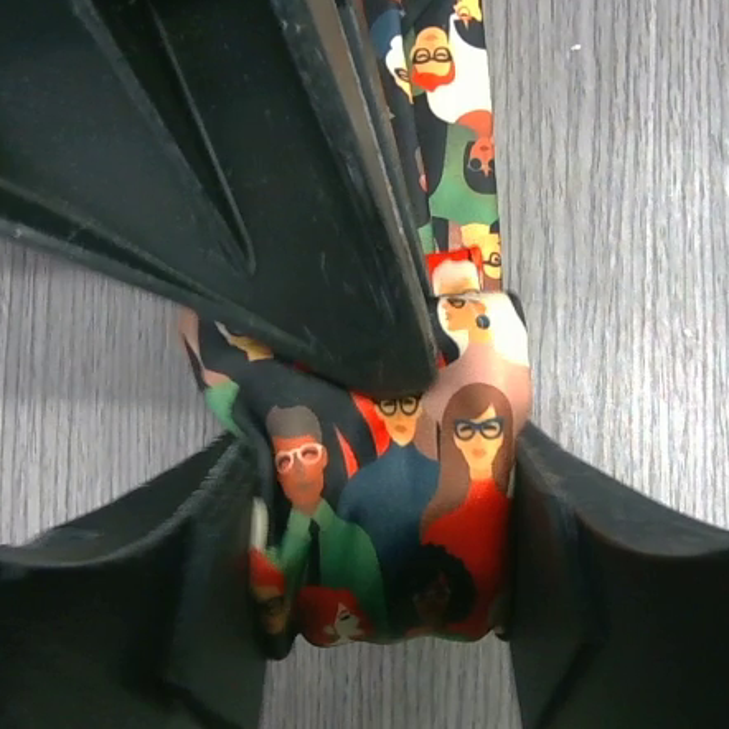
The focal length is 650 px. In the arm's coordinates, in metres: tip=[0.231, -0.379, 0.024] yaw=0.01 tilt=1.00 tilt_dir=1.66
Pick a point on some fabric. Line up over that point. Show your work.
Fabric: pixel (381, 523)
Where the gripper would land: (389, 416)
Gap right in the picture: about 0.003 m
Gap up in the picture: about -0.018 m
Picture right, in the arm's axes = (cos(yaw), sin(yaw)) = (cos(0.01), sin(0.01)) = (1.000, 0.010)
Picture up, in the arm's axes = (-sin(yaw), cos(yaw)) = (-0.010, 1.000)
Move = gap right * picture right + gap up * picture up = 0.003 * (1.000, 0.010) + (-0.018) * (-0.010, 1.000) = (0.003, -0.018) m
Goal = tip + move = (0.231, -0.379) + (0.003, -0.018) = (0.234, -0.397) m
Length of the move = sqrt(0.003^2 + (-0.018)^2) = 0.018 m
Lined up before the move (within 0.02 m)? 0.018 < 0.02, so yes
